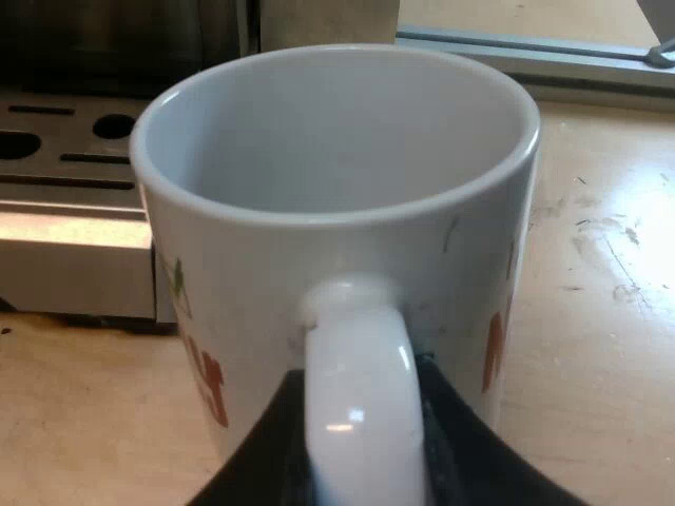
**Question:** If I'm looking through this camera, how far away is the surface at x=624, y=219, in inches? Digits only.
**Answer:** 14.2

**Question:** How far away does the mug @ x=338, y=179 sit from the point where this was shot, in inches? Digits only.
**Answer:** 6.9

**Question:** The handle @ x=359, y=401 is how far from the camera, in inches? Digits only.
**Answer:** 3.3

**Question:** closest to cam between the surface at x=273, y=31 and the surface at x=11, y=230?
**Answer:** surface at x=11, y=230

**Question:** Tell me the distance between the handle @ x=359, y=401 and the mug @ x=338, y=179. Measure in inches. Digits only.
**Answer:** 3.9

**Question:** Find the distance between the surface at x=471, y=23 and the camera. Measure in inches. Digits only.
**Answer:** 19.7

